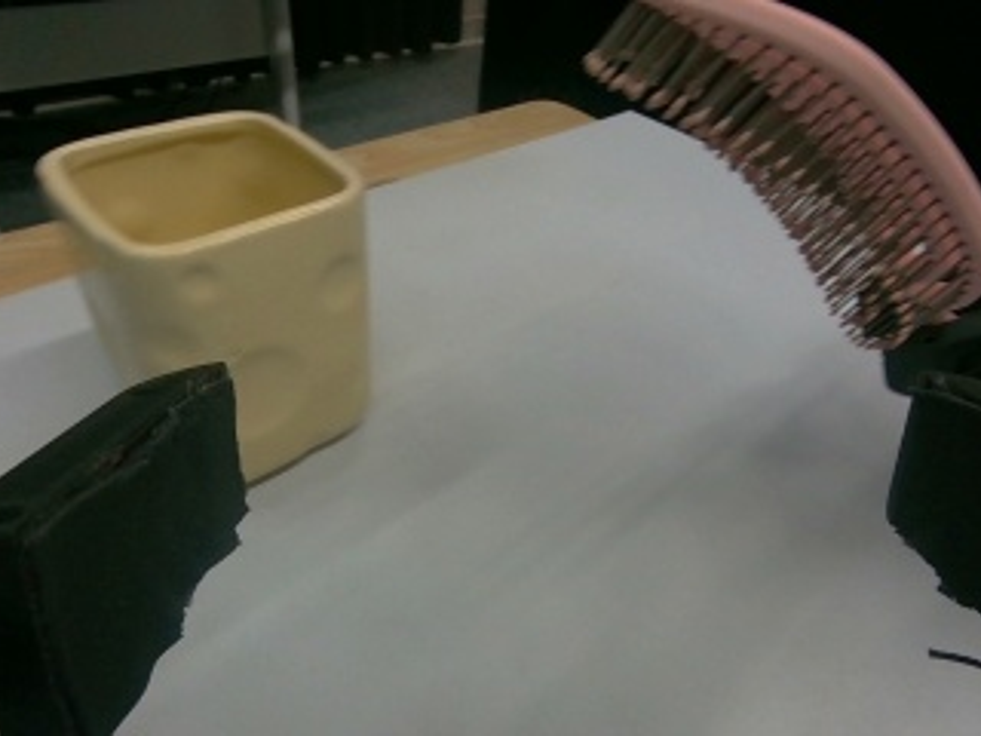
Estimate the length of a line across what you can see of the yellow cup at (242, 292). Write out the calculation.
Real size ≈ 13.0 cm
Edge pixels: (177, 122), (305, 453)
Size in pixels = √((305 - 177)² + (453 - 122)²) = 355 px
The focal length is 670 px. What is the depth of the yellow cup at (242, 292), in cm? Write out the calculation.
Distance = focal length · real size / size in pixels = 670 · 13.0 / 355 = 24.5 cm
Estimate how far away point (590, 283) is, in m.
0.386
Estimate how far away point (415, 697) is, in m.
0.205
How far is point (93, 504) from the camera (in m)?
0.061
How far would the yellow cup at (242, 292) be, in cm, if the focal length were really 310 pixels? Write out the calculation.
Distance = focal length · real size / size in pixels = 310 · 13.0 / 355 = 11.4 cm
